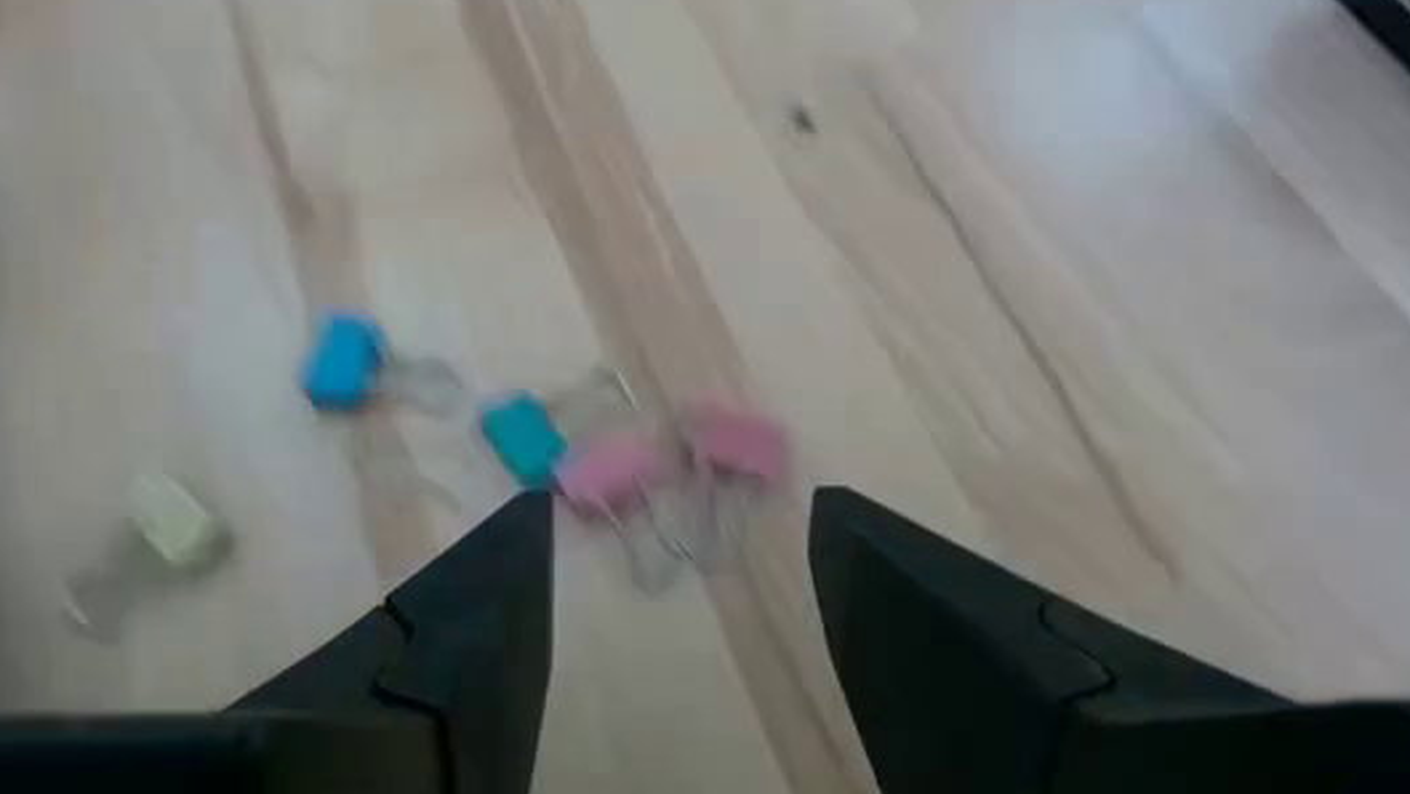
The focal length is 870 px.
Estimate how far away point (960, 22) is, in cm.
19.3
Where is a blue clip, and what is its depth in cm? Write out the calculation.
Pixel: (350, 353)
Endpoints: (325, 409), (363, 318)
Span in the image = √((363 - 325)² + (409 - 318)²) = 99 px
Real span ≈ 1.7 cm
Distance = focal length × real span / span in the image = 870 × 1.7 / 99 = 14.9 cm
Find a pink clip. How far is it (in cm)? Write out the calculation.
Pixel: (734, 438)
Endpoints: (686, 426), (788, 457)
Span in the image = √((788 - 686)² + (457 - 426)²) = 107 px
Real span ≈ 1.8 cm
Distance = focal length × real span / span in the image = 870 × 1.8 / 107 = 14.6 cm
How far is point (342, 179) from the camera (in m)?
0.173
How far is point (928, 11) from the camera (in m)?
0.195
